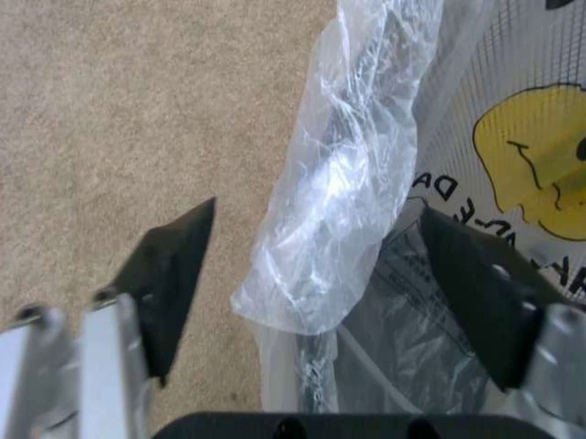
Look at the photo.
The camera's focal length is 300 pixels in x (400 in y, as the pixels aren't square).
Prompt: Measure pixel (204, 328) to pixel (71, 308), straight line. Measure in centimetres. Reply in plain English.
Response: The segment joining pixel (204, 328) and pixel (71, 308) has a length of 14.3cm.

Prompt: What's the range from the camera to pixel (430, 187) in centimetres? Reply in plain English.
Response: Pixel (430, 187) lies at roughly 24.3cm from the camera.

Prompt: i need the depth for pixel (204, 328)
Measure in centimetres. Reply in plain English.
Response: From where the picture was taken, pixel (204, 328) is about 31.5cm away.

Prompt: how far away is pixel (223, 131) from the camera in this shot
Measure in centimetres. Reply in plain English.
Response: Along the camera's viewing axis, pixel (223, 131) is 36.4cm out.

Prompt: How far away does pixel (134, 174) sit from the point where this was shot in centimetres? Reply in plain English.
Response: Relative to the camera, pixel (134, 174) sits at a depth of 34.9cm.

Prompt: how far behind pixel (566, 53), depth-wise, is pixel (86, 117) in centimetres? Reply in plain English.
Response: The difference in camera distance, pixel (86, 117) minus pixel (566, 53), is 20.9cm.

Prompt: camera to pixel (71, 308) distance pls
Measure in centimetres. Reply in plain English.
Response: Relative to the camera, pixel (71, 308) sits at a depth of 31.4cm.

